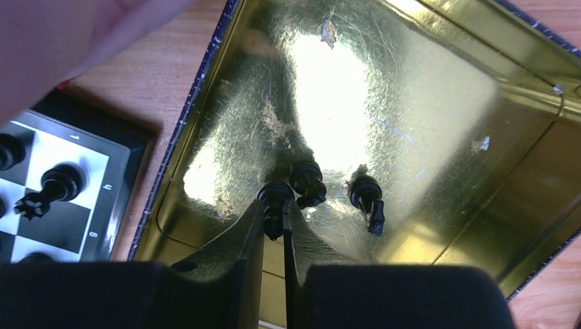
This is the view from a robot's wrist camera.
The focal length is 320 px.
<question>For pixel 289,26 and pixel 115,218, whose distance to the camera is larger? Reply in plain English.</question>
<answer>Pixel 115,218 lies farther out.</answer>
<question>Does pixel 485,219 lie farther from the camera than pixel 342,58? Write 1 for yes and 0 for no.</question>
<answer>1</answer>
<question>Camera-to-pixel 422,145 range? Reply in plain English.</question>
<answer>It's about 0.172 meters away.</answer>
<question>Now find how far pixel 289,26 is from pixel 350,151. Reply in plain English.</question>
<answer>0.070 meters or so.</answer>
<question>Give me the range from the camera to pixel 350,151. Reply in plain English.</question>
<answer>Roughly 0.172 meters.</answer>
